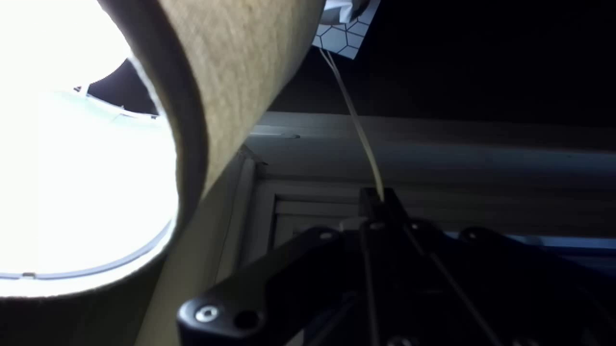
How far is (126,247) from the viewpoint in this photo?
127 millimetres

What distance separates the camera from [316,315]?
4.56 inches

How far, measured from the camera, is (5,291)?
0.118 m

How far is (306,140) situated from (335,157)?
0.127 ft

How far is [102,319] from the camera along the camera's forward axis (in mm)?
252

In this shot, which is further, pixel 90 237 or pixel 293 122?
pixel 293 122

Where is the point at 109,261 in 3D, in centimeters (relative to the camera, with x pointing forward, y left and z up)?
(12.4, 7.0, -3.0)

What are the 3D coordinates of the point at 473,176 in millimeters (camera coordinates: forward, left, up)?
(397, -183, -2)

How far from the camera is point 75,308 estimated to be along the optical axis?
257 millimetres

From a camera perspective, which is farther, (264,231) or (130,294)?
(264,231)

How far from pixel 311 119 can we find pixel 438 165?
0.149 metres

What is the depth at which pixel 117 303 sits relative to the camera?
0.854ft

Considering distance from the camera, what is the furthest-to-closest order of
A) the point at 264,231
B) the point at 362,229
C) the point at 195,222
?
the point at 264,231
the point at 195,222
the point at 362,229

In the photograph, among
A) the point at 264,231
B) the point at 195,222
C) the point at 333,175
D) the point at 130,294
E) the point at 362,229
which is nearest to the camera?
the point at 362,229

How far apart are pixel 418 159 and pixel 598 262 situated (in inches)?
8.68

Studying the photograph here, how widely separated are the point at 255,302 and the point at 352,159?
0.304m

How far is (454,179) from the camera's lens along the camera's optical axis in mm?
400

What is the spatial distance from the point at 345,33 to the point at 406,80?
0.318 ft

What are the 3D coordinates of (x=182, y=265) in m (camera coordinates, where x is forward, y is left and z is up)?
(0.277, 0.100, -0.071)

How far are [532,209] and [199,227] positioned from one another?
0.349 meters

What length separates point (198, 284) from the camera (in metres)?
0.266

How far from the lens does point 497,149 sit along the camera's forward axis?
37.5 centimetres

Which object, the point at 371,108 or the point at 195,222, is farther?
the point at 371,108
